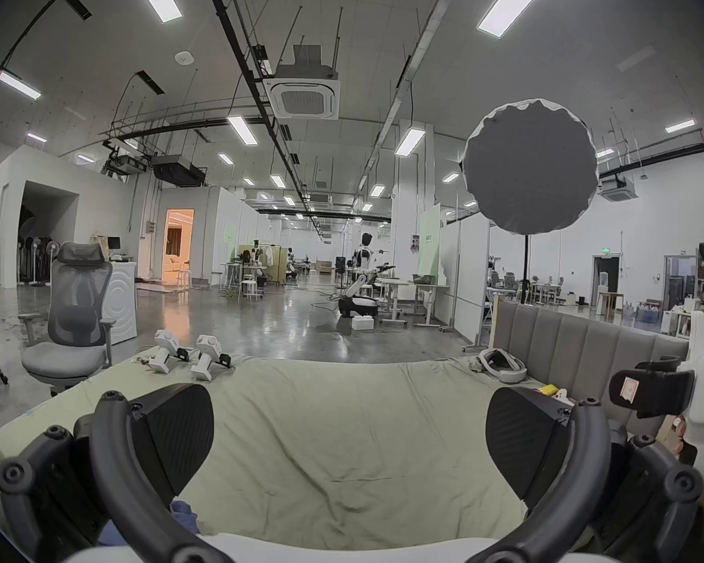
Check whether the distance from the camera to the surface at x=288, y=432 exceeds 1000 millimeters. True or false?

False.

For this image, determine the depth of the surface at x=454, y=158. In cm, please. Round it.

652 centimeters.

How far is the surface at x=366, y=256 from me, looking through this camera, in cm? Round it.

448 centimeters.

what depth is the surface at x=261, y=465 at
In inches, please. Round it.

19 inches.

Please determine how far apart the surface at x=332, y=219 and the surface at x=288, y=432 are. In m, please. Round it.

7.36 meters.

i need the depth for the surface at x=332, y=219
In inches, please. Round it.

300 inches.

